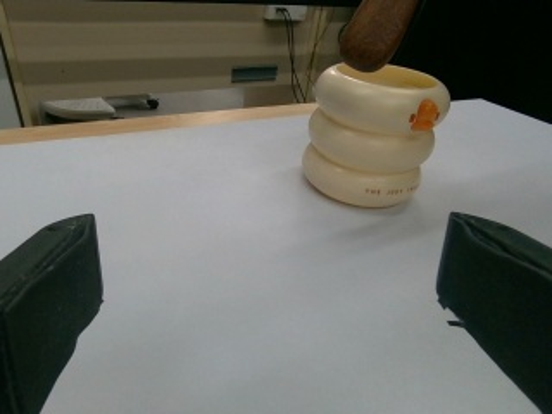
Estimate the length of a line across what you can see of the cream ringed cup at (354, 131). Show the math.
True size ≈ 9.7 cm
Opposite edges: (310, 124), (434, 146)
Size in the image = sqrt((434 - 310)^2 + (146 - 124)^2) = 126 px
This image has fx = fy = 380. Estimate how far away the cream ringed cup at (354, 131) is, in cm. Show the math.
Distance from the camera = focal length * true size / size in the image = 380 * 9.7 / 126 = 29.3 cm
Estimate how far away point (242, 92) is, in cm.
161.5
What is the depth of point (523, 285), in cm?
7.0
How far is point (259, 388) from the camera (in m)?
0.175
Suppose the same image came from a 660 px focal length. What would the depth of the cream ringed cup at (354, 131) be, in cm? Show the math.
Distance from the camera = focal length * true size / size in the image = 660 * 9.7 / 126 = 50.8 cm
